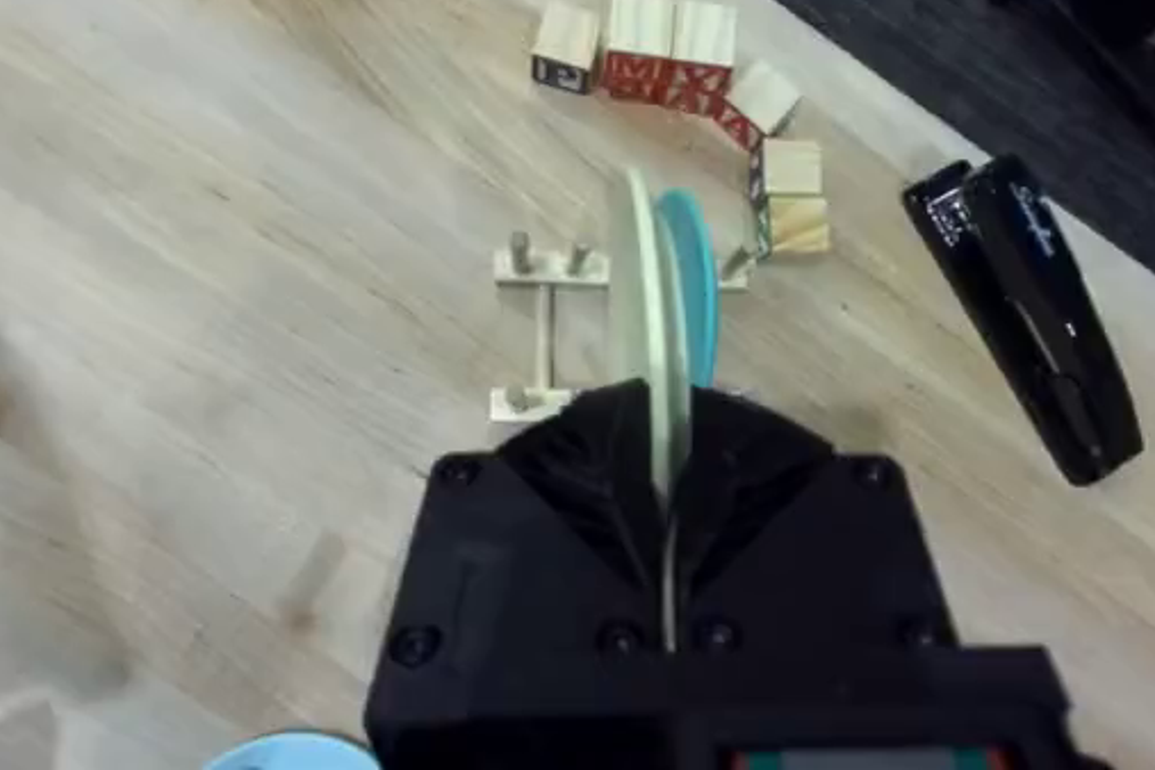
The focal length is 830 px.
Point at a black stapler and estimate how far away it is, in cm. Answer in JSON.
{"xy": [1033, 313], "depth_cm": 41.6}
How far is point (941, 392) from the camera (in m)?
0.444
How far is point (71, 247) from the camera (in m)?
0.392
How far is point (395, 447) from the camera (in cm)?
40.1
